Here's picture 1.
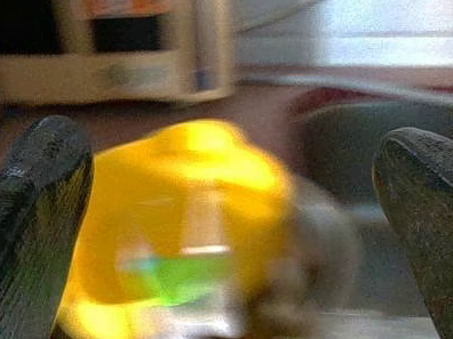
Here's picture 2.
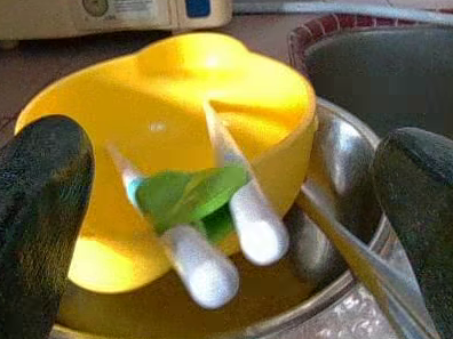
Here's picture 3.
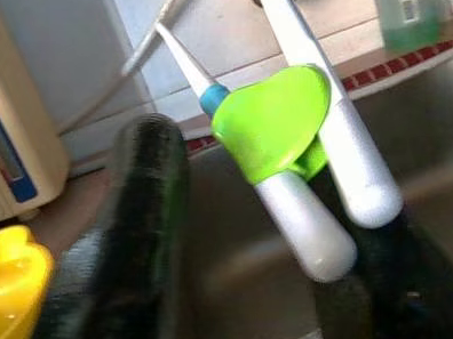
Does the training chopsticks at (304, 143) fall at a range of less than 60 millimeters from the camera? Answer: No.
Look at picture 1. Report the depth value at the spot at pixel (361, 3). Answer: Maybe 507 millimeters.
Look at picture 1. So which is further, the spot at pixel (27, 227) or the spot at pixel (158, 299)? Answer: I'd go with the spot at pixel (158, 299).
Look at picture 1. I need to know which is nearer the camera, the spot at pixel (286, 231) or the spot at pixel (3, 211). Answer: Pretty sure it's the spot at pixel (3, 211).
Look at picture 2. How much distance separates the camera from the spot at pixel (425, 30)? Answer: That's 414 millimeters.
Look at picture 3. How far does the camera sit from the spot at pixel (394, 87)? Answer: Somewhere near 473 millimeters.
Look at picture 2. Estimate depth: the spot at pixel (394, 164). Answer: Estimated at 99 millimeters.
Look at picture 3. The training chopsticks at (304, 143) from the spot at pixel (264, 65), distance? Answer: It's about 476 millimeters.
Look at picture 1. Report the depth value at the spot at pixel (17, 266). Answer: About 65 millimeters from the camera.
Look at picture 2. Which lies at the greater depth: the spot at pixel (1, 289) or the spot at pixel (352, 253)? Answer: the spot at pixel (352, 253)
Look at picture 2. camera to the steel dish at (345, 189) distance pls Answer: 187 millimeters from the camera.
